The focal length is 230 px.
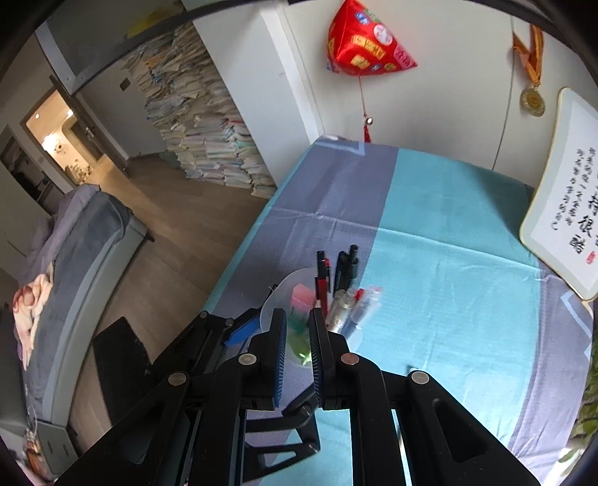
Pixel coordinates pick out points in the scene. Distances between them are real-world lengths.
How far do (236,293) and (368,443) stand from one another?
277 mm

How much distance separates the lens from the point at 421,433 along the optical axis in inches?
1.73

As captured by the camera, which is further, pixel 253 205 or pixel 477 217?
pixel 253 205

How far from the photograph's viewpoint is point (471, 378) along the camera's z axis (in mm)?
165

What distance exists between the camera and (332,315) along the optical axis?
141 millimetres

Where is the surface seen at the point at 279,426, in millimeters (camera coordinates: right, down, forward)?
(-11, 111, 119)

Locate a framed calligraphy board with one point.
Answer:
(564, 224)

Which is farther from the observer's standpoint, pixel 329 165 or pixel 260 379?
pixel 329 165

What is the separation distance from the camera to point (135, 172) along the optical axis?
2181mm

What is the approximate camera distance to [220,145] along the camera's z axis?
100.9 cm

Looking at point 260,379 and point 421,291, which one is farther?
point 421,291

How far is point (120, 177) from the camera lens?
2.409 meters

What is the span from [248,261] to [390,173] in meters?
0.259

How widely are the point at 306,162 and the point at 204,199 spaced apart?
1.122 meters

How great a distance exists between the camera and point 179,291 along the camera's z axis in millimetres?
1015

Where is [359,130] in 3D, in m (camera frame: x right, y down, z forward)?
(0.180, -0.362, 0.581)

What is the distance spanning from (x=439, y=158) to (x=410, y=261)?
0.219 metres

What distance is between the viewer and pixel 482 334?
182 mm
